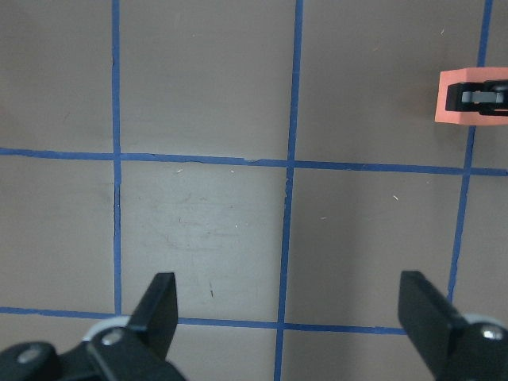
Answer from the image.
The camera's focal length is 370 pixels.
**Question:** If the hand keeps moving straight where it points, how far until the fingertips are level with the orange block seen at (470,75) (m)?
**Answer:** 0.274

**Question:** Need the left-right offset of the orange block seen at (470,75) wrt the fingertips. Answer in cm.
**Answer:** 20.9 to the right

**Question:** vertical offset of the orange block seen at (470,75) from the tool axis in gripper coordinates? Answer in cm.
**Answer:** 11.0 up

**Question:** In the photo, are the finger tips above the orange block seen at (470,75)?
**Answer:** no

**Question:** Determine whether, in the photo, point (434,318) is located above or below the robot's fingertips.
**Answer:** below

